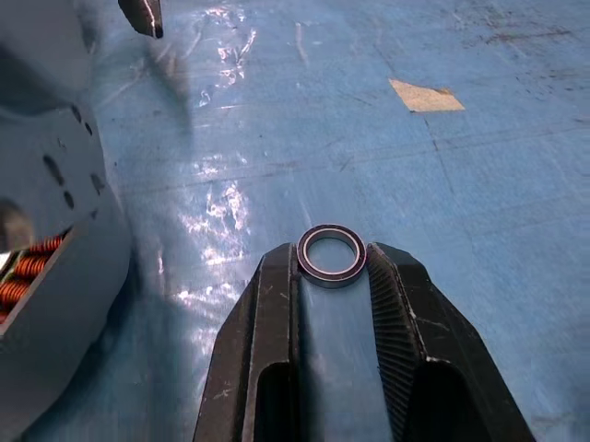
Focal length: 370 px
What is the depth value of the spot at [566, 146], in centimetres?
It's roughly 14.6 cm from the lens.
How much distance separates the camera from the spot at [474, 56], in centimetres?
19.3 cm.
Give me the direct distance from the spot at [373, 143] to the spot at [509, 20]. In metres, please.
Straight line: 0.151 m.
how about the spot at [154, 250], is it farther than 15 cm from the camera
no
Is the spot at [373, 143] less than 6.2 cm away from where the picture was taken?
no
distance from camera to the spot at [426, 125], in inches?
About 6.1 in.
